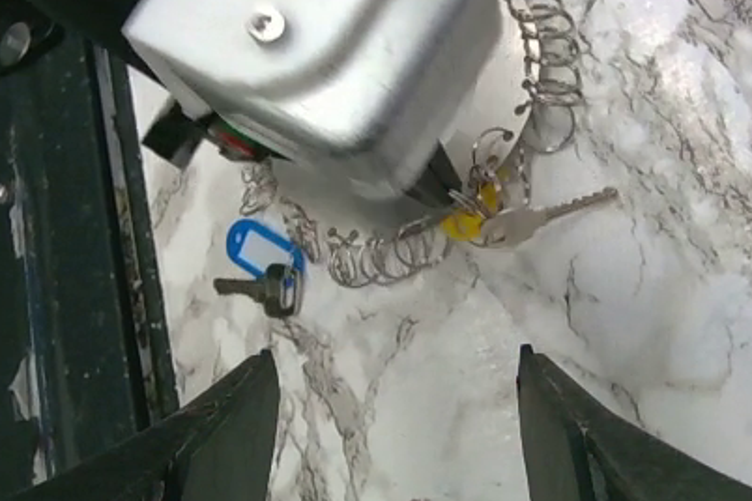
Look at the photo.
> Tapping the silver key at (519, 223) on its left edge sends it which way, toward the centre or away from the centre of the image?
Away from the centre.
> Taking the gripper as zero, is the silver key at (519, 223)'s sideways error toward the camera's right or left?
Right.
